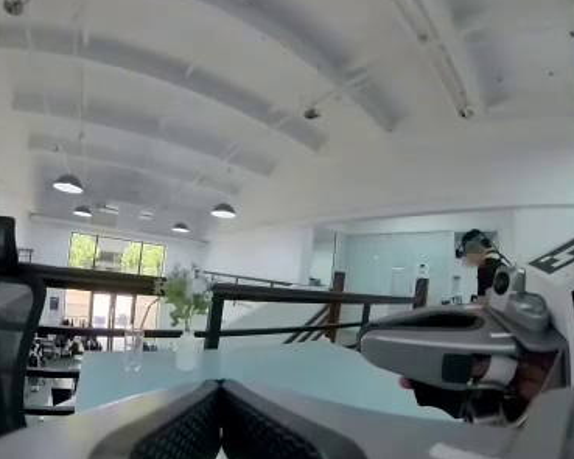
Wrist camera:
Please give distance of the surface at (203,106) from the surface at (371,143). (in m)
2.88 metres
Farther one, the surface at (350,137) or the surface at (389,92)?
the surface at (350,137)
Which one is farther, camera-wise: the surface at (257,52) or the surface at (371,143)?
the surface at (371,143)
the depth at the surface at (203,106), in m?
3.66 metres
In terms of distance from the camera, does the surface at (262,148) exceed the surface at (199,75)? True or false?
true
